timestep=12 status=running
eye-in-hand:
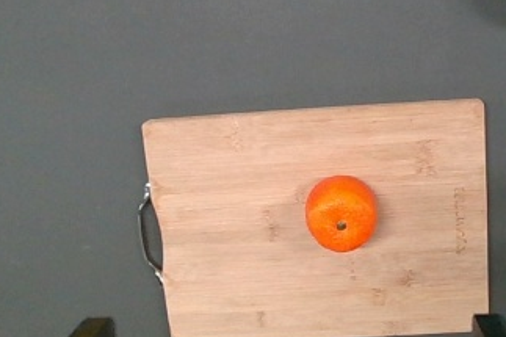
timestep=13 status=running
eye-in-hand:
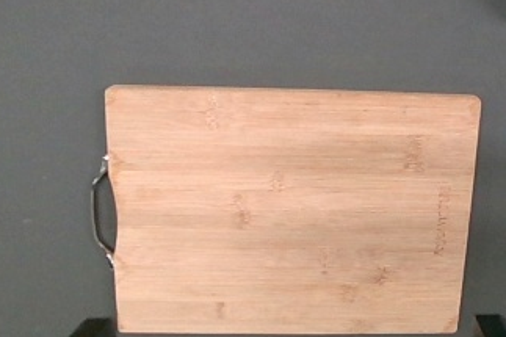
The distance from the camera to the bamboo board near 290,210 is 0.559 m.
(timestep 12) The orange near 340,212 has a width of 0.066 m.
